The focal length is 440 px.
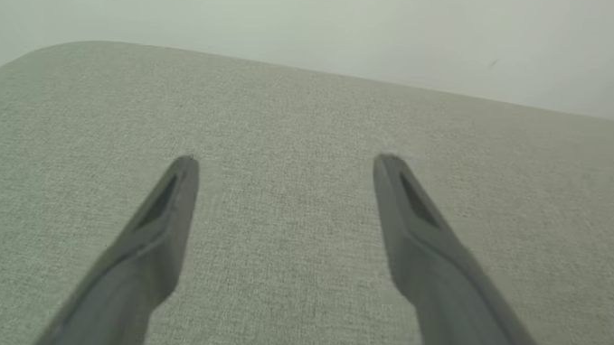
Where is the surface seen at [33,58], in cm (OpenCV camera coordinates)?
(-28.7, -12.0, 43.6)

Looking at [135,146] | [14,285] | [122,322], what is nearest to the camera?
[122,322]

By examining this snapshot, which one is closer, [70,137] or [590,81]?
[70,137]

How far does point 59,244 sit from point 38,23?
55.3cm

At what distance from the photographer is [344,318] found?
0.22 m

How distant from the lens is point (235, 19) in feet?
2.05

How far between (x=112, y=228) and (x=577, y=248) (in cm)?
28.6

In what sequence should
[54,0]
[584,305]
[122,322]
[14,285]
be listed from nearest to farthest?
[122,322] < [14,285] < [584,305] < [54,0]

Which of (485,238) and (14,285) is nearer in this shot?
(14,285)

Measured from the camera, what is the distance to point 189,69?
0.43 metres

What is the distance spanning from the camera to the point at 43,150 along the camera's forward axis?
11.48 inches

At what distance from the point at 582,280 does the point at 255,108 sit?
261 mm

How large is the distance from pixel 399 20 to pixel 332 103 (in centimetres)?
28.6

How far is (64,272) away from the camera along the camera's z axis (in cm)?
21.8

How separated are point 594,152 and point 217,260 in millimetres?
363

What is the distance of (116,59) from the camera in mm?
438

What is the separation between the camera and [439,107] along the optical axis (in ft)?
1.45

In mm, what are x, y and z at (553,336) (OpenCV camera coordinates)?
(128, 85, 235)

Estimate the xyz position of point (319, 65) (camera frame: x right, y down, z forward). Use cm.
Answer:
(1.9, -16.3, 66.0)

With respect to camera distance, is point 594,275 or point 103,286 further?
point 594,275

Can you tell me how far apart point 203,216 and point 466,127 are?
0.855 ft

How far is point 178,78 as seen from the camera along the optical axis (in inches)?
16.23

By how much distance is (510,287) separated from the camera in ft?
0.83
